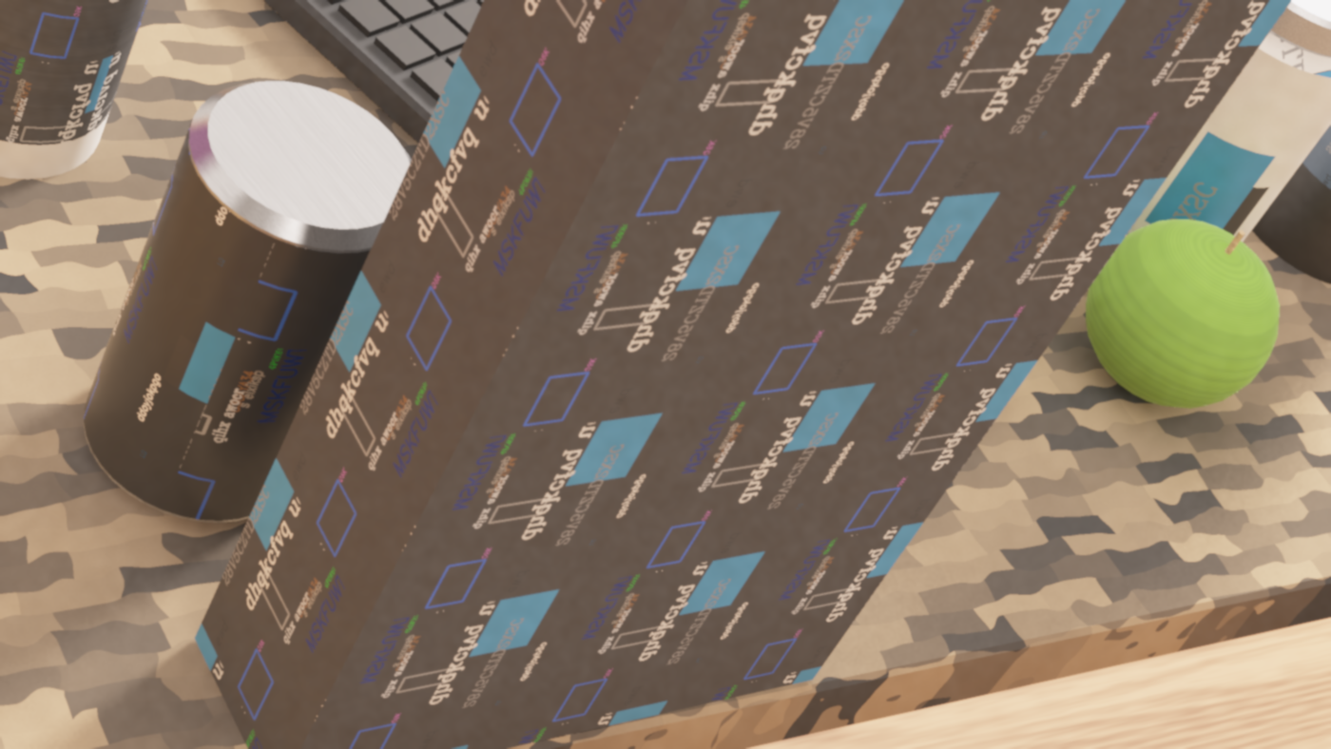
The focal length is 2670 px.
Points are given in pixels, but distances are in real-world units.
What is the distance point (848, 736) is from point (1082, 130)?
59.82 inches

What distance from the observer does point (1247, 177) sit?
3.328 feet

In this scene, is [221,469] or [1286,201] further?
[1286,201]

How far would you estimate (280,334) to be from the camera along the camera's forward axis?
2.390 ft

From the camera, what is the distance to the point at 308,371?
2.444ft

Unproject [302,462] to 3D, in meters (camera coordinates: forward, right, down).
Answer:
(0.692, -0.094, 0.023)

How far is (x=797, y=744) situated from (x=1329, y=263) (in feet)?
3.48

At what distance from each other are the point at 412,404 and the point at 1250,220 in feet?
1.62

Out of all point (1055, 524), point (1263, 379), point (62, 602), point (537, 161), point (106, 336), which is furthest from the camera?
point (1263, 379)

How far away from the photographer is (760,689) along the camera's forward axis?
826mm

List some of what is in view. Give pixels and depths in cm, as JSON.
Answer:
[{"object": "can", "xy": [239, 295], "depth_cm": 71.9}]

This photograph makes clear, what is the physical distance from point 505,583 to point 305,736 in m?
0.07

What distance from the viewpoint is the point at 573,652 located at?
0.74m

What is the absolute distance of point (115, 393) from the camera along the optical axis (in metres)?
0.76

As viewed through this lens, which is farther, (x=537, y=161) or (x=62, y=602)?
(x=62, y=602)

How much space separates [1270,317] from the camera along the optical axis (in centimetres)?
98.5

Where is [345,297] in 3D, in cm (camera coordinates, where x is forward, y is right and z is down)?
(72.7, -8.7, -2.1)

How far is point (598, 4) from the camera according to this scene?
1.866 ft
